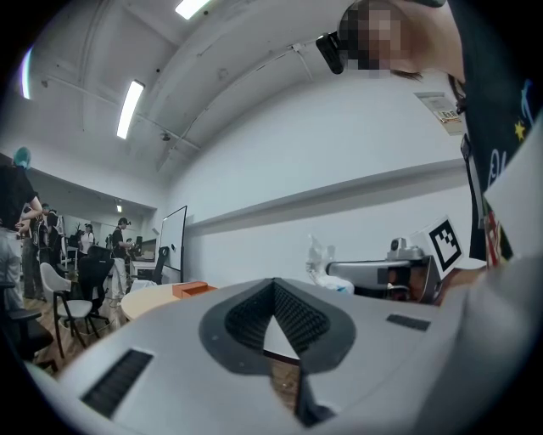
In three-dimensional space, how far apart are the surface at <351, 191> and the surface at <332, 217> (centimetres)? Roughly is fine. 25 cm.
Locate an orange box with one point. <193, 290>
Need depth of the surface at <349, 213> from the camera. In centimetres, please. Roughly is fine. 87 cm.
